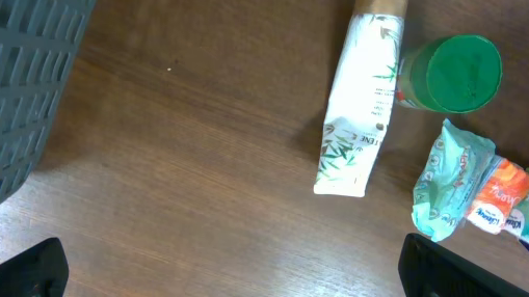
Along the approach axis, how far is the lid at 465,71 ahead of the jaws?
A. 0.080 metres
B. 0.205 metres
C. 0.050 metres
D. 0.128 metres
B.
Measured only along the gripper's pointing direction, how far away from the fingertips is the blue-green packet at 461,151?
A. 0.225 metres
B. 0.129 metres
A.
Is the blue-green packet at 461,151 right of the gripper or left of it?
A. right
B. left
A.
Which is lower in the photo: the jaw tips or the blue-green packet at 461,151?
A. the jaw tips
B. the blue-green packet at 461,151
A.
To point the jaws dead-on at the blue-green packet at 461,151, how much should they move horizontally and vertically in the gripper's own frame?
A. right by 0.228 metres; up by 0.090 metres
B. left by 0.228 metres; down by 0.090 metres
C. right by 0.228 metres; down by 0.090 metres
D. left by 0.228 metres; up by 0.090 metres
C.
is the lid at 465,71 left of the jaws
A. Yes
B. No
B.
